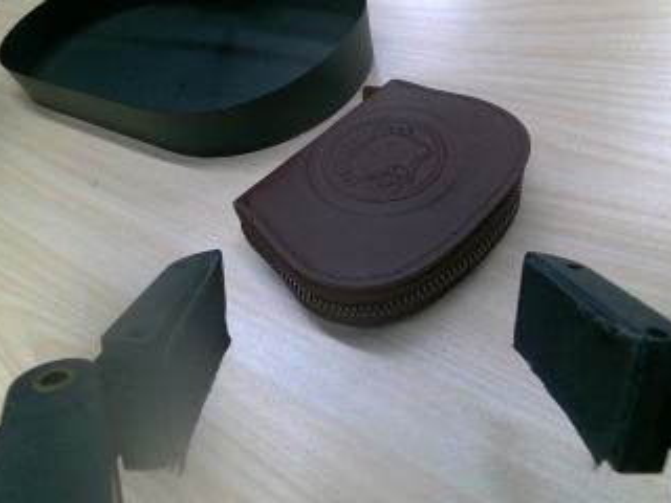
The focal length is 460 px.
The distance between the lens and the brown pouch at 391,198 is 16.4 centimeters.
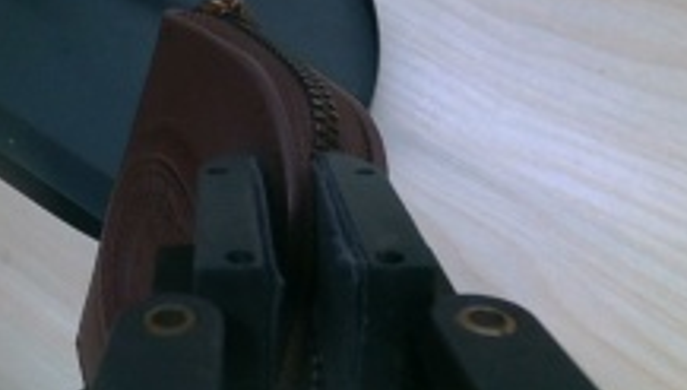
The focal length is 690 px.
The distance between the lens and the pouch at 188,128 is 14.7 centimeters.
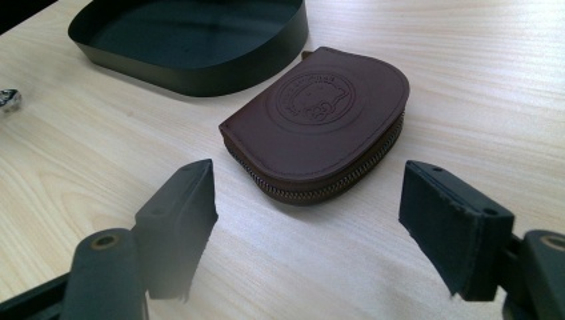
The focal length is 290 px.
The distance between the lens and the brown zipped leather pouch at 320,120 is 16.3 centimeters.
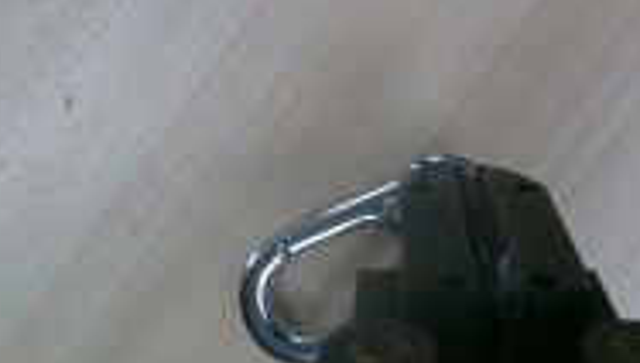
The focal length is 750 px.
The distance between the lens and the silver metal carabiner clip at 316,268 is 13.6 centimeters.
